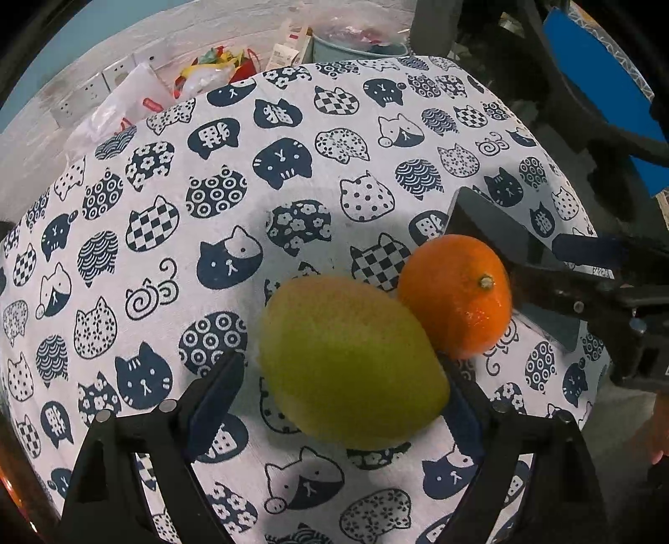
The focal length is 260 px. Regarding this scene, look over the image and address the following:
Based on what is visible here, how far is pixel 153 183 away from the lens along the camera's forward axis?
13.1cm

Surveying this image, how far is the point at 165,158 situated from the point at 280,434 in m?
0.188

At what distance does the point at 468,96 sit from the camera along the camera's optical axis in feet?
0.663

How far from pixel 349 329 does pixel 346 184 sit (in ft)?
0.385

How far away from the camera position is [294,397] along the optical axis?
0.078 meters

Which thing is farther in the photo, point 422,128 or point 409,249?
point 422,128

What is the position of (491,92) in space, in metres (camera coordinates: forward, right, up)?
(0.199, 0.190, 0.228)

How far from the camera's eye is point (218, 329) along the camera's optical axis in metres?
0.127

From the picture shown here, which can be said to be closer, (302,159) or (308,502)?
(308,502)

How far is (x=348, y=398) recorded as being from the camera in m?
0.070

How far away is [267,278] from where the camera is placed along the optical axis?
0.139 meters

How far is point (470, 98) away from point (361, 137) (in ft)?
0.543

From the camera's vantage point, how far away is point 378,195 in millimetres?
163

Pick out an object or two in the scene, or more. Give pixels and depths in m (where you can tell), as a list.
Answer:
- office chair [586,105]
- cat-print cloth [233,175]: 0.148 m

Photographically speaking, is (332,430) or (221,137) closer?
(332,430)

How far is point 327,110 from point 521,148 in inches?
7.82

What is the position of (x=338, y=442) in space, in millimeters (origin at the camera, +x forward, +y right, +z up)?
(80, 2, -57)

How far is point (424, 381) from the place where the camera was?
0.241ft
